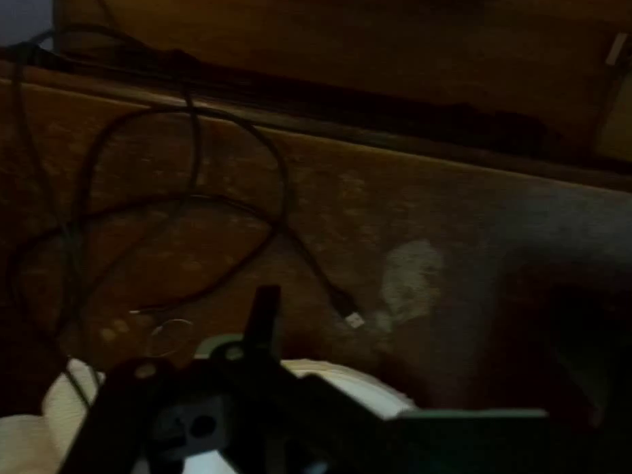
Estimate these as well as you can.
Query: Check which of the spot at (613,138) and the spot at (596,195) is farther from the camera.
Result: The spot at (613,138)
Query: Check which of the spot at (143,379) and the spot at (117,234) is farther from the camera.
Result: The spot at (117,234)
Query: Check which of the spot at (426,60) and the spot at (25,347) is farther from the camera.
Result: The spot at (426,60)
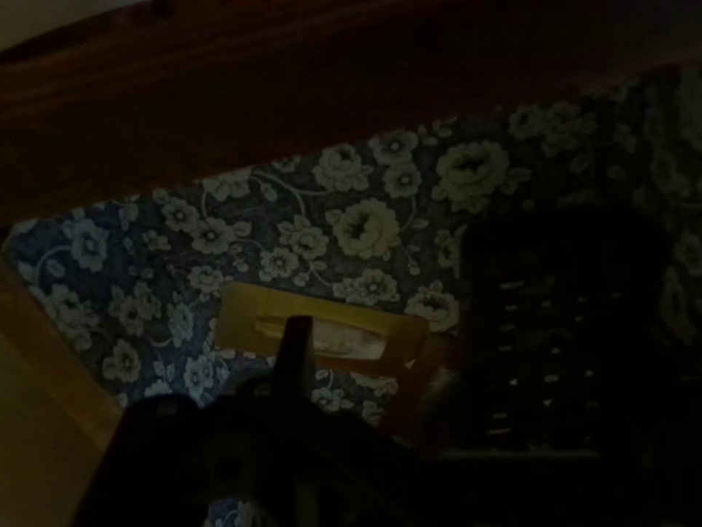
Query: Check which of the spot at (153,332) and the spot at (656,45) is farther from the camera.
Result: The spot at (153,332)
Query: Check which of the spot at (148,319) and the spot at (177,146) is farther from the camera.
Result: The spot at (148,319)
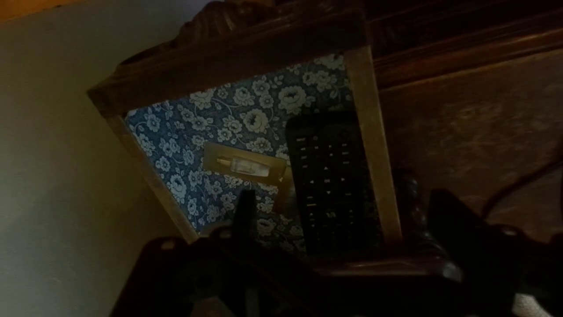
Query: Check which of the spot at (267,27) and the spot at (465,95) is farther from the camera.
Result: The spot at (465,95)
